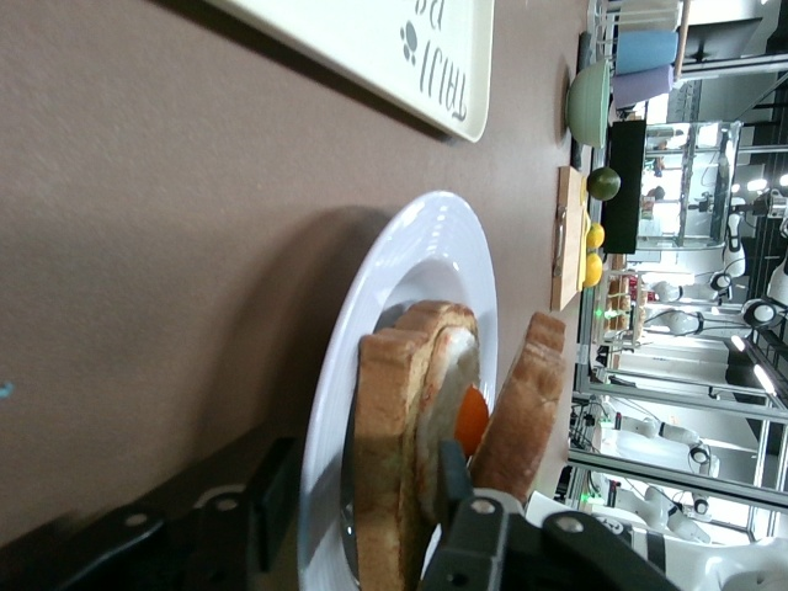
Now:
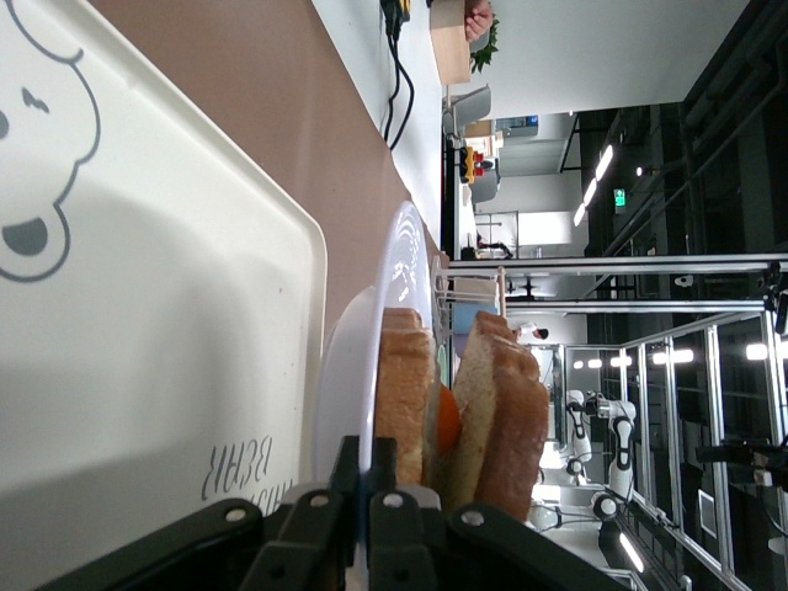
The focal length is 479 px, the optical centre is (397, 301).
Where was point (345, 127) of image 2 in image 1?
out of view
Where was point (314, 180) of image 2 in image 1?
out of view
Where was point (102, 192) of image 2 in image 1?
out of view
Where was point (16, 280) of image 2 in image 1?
out of view
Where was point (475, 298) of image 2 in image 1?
[648, 21]
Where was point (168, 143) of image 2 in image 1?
out of view
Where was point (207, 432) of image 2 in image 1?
out of view
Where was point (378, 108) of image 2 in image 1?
out of view
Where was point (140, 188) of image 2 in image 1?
out of view
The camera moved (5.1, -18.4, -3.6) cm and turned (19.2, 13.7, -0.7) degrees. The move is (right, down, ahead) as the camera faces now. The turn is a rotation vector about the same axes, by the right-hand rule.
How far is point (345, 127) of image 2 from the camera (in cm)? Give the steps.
Match in image 1: out of view, so can't triangulate
Estimated depth ≈ 54.7 cm
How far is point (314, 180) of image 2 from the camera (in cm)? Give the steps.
Match in image 1: out of view, so can't triangulate
Estimated depth ≈ 45.3 cm
